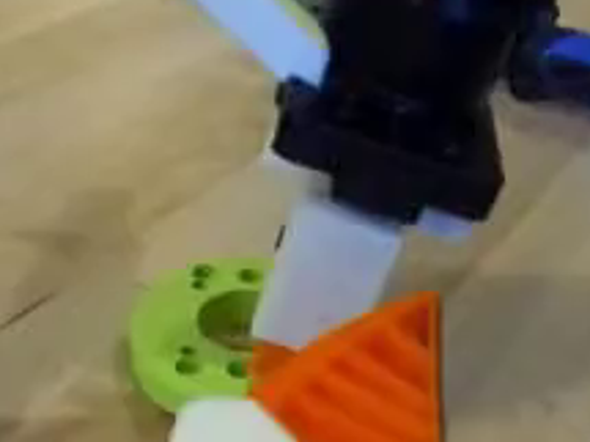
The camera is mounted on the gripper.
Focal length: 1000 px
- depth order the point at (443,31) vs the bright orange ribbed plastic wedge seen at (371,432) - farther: point at (443,31)
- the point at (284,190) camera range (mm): 519
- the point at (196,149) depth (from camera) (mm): 546
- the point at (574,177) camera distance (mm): 550
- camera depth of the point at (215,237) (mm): 481
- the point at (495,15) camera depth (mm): 256
